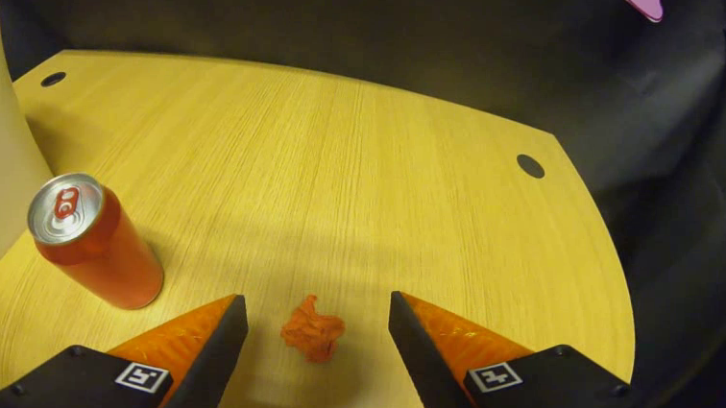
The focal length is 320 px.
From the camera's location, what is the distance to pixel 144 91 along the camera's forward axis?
0.338 meters

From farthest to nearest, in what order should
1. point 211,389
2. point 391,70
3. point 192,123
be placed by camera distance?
1. point 391,70
2. point 192,123
3. point 211,389

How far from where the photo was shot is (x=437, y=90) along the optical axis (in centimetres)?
50.8

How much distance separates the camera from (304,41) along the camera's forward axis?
1.385 ft

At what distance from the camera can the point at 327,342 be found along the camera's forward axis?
0.198 metres

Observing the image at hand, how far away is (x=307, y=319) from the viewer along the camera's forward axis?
20.4 centimetres

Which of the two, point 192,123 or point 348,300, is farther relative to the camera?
point 192,123

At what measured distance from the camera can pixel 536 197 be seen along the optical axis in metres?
0.398

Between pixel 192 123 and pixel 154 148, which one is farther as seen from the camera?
pixel 192 123

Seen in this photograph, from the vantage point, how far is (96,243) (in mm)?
107

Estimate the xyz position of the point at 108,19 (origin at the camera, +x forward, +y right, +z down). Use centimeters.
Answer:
(31.5, -46.3, -38.4)

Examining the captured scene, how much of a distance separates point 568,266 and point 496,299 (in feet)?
0.481

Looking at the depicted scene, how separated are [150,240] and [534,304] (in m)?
0.375

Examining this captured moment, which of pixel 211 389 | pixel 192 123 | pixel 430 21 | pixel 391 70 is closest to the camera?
pixel 211 389

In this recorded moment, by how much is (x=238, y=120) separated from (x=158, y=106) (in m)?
0.123

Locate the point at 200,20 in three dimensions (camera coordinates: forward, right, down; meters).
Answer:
(0.362, -0.256, -0.338)

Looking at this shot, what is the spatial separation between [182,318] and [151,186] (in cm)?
19.8

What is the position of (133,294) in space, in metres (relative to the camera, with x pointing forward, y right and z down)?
(0.153, -0.147, 0.073)

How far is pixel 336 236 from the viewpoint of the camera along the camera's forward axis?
0.886ft

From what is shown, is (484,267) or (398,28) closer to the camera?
(484,267)

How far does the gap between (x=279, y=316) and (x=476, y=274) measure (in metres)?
0.188

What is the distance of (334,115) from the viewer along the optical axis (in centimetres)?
40.3

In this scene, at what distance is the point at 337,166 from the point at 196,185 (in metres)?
0.152
